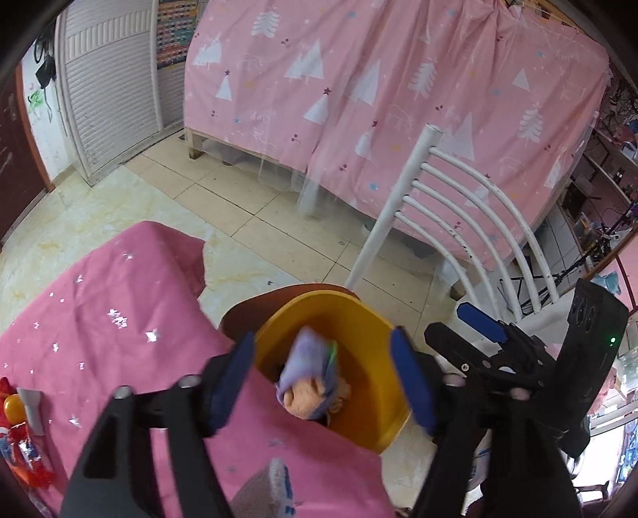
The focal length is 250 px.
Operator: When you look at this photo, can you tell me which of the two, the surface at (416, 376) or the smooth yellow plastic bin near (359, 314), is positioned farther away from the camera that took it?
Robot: The smooth yellow plastic bin near (359, 314).
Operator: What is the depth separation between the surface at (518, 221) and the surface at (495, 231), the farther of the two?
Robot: 60.2 cm.
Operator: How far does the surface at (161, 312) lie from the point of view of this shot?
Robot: 17.7 cm.
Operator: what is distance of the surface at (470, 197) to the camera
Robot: 31.4 cm.
